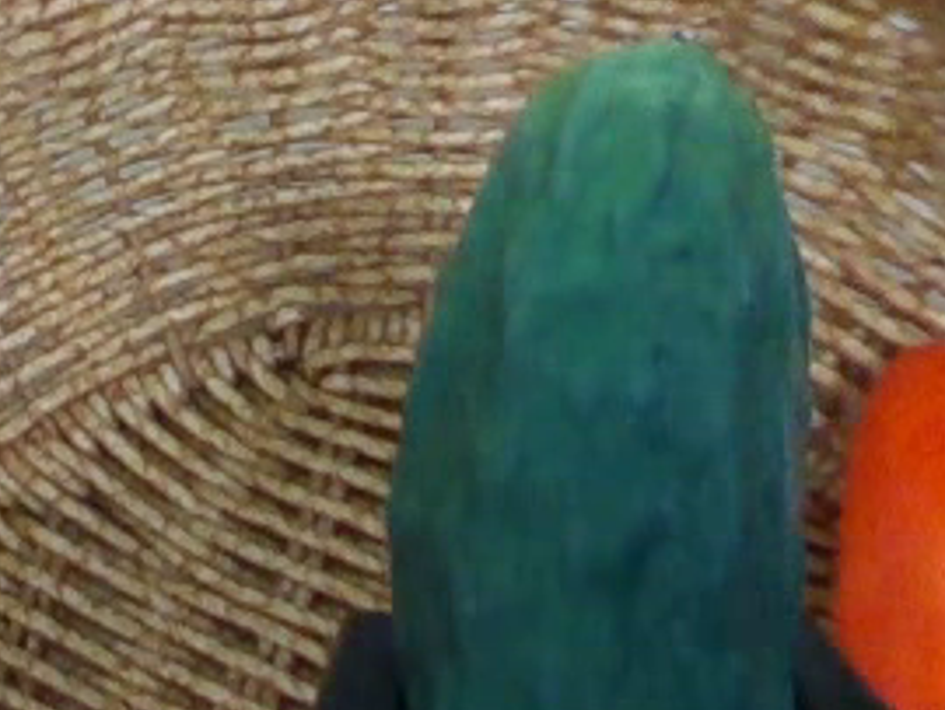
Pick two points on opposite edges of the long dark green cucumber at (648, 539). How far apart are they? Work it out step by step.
True size ≈ 3.2 cm
Edge pixels: (388, 545), (801, 536)
Size in the image = sqrt((801 - 388)^2 + (545 - 536)^2) = 413 px
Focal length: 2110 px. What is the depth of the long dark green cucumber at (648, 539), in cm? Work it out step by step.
Distance = focal length * true size / size in the image = 2110 * 3.2 / 413 = 16.3 cm
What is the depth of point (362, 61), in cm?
28.3
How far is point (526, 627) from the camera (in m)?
0.156
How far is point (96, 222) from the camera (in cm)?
29.8
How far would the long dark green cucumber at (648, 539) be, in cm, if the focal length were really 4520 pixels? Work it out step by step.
Distance = focal length * true size / size in the image = 4520 * 3.2 / 413 = 35.0 cm
